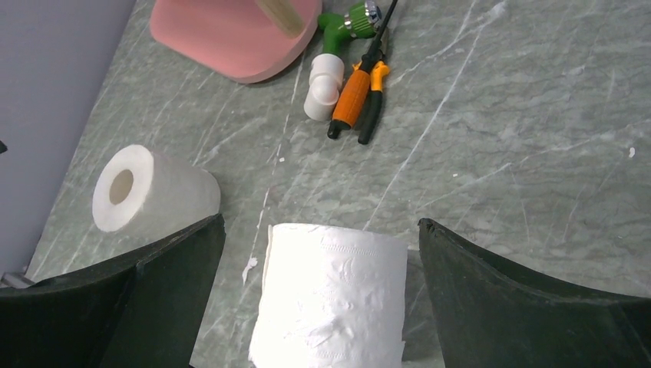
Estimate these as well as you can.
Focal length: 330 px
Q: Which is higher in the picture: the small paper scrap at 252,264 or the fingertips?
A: the fingertips
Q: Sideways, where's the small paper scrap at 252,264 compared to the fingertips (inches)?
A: 3.4 in to the left
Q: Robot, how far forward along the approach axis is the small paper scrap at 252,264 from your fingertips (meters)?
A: ~0.093 m
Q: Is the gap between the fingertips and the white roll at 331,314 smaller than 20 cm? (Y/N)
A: Y
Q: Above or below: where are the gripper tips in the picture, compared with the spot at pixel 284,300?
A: above
